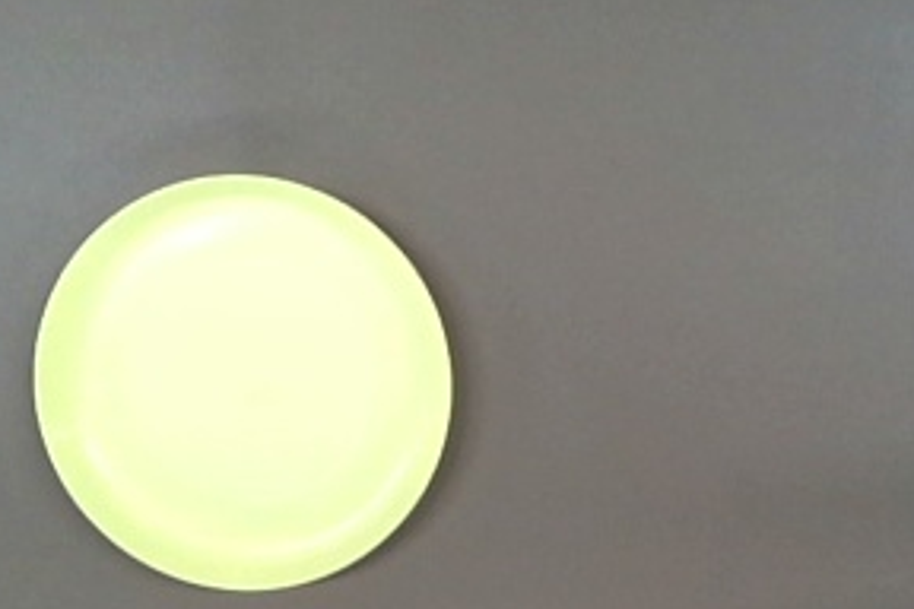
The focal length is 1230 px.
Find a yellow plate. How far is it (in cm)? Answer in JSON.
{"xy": [242, 382], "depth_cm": 55.7}
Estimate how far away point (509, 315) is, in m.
0.557
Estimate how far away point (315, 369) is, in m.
0.555
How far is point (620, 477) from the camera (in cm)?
56.7
